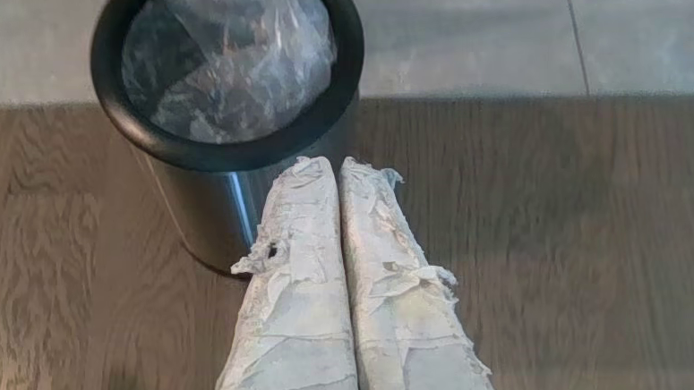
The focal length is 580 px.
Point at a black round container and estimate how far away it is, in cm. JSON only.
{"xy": [212, 176], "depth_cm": 41.6}
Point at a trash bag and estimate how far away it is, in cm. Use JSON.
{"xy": [228, 46], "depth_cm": 42.0}
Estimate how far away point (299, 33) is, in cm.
37.5
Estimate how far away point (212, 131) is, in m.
0.434
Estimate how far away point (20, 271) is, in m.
0.733
